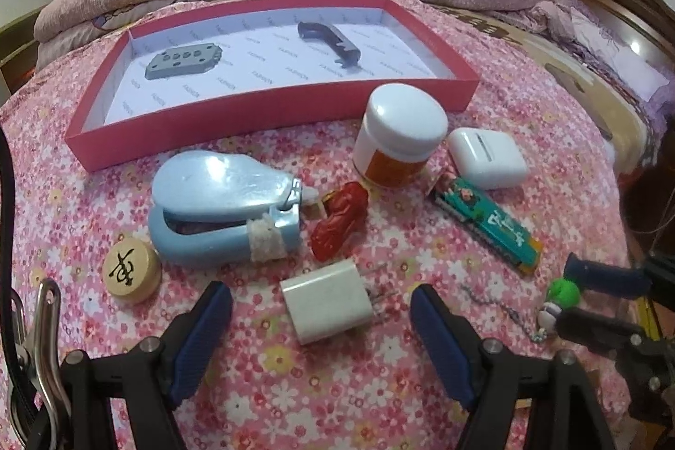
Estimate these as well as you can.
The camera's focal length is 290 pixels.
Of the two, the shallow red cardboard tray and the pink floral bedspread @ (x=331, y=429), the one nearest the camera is the pink floral bedspread.
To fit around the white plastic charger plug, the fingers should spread 0.03 meters.
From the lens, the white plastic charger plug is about 0.10 meters away.
